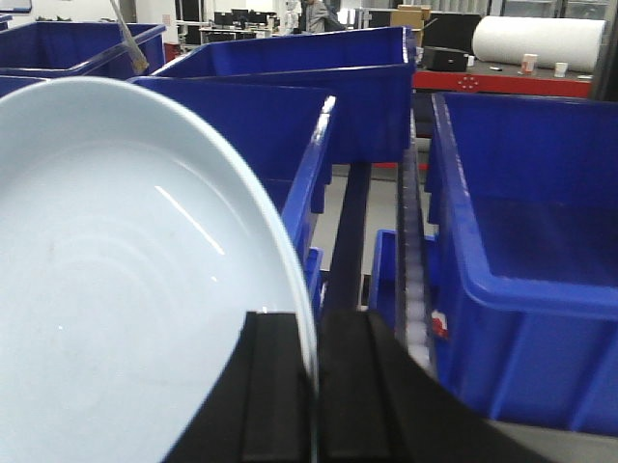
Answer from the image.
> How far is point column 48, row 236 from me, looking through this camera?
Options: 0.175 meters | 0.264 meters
0.175 meters
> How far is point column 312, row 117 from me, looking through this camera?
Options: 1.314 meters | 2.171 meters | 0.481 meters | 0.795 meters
0.795 meters
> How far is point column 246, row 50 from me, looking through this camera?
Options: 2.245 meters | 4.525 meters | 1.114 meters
1.114 meters
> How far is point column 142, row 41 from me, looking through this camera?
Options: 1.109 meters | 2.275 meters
1.109 meters
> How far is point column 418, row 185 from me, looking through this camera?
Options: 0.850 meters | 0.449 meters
0.850 meters
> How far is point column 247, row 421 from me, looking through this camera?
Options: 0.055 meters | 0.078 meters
0.078 meters
